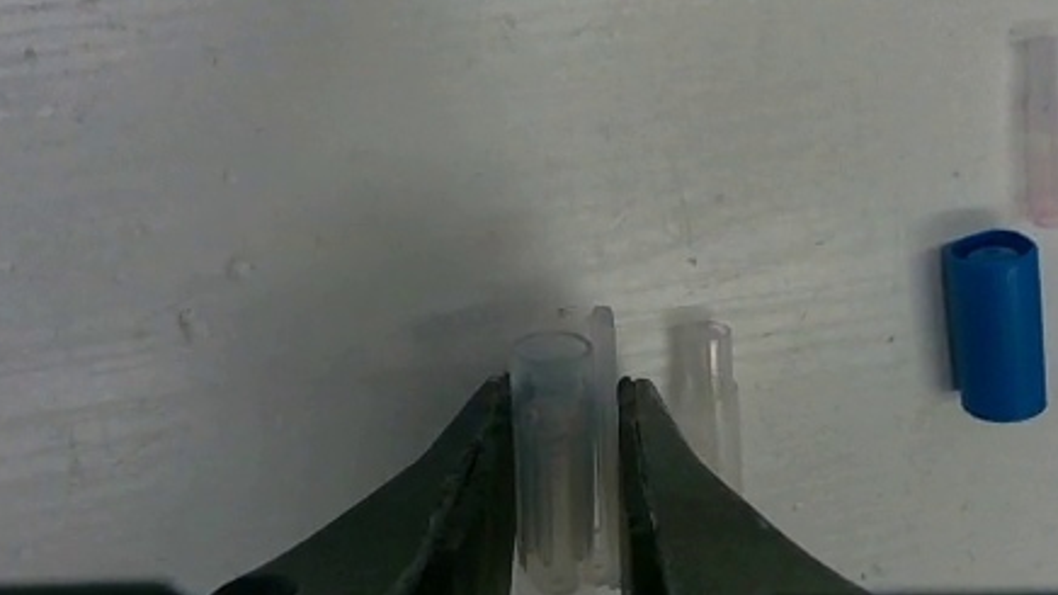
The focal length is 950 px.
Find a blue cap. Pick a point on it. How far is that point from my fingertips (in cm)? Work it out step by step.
Where the fingertips would meet: pixel (584, 395), depth ≈ 14.8 cm
Blue cap: pixel (991, 268), depth ≈ 15.8 cm
Ahead = object depth − fingertip depth = 15.8 − 14.8 = 1.0 cm
Right of the fingertips ≈ 6.8 cm
Down from the fingertips ≈ -1.9 cm
Total distance = √(ahead² + right² + down²) = √(1.0² + 6.8² + (-1.9)²) = 7.1 cm
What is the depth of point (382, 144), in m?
0.135
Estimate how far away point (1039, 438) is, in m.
0.184
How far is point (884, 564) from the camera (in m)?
0.181
